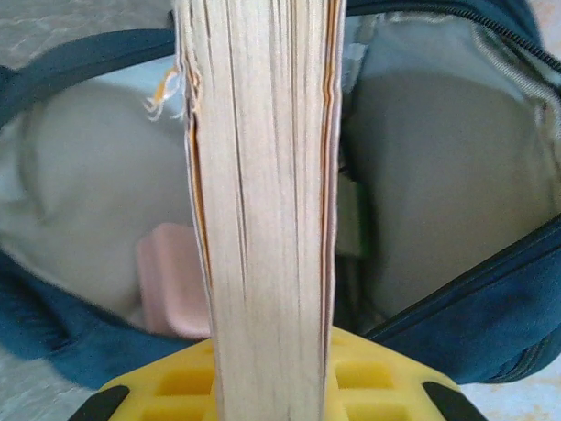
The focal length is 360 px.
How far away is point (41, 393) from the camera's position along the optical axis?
252 millimetres

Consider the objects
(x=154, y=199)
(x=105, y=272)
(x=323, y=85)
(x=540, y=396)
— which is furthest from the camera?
(x=540, y=396)

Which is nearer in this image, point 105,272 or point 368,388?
point 368,388

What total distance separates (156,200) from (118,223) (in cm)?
3.6

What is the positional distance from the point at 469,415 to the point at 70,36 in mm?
382

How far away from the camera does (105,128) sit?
297 millimetres

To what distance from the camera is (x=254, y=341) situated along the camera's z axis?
2.12 inches

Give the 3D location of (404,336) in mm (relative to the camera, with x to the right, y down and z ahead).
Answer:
(63, 64, 184)

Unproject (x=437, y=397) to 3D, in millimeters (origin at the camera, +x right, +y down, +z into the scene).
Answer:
(26, 31, 59)

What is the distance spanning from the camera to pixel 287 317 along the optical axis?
5.4cm

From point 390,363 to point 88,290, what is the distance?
26.3 cm

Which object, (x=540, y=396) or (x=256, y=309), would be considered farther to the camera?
(x=540, y=396)

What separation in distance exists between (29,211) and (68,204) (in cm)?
2.6

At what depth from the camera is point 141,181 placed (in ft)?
1.000

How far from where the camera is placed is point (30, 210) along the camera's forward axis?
261 millimetres

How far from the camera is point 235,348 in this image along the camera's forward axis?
0.054m

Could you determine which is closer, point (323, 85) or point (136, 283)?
point (323, 85)

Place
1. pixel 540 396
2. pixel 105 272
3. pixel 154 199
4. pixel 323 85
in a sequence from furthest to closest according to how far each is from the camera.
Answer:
1. pixel 540 396
2. pixel 154 199
3. pixel 105 272
4. pixel 323 85

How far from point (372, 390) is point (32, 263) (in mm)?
276

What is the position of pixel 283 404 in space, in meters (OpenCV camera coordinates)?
(0.000, 0.030, 0.055)

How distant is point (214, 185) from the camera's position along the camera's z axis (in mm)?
50

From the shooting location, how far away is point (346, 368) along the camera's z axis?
0.233 feet

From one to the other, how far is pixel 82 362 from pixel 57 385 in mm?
50
